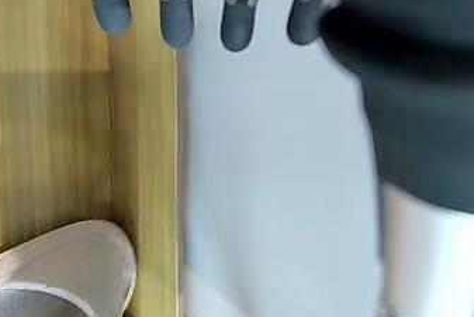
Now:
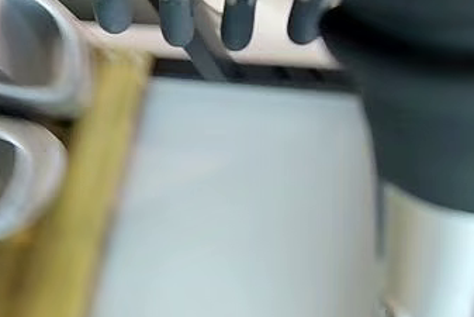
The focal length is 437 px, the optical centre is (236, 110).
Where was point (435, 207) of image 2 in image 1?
on the gripper
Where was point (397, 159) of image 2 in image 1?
on the gripper
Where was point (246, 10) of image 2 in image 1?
on the gripper
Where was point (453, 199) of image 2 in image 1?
on the gripper
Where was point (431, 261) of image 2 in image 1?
on the gripper
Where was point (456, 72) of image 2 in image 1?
on the gripper
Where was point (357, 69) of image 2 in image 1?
on the gripper
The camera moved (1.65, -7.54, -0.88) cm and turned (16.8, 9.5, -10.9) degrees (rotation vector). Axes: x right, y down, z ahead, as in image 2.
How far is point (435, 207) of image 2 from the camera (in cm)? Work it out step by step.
Match in image 1: it moves with the camera, so can't triangulate
Depth ≈ 6.9 cm
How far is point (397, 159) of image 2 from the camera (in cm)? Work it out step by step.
Match in image 1: it moves with the camera, so can't triangulate
Depth ≈ 6.8 cm
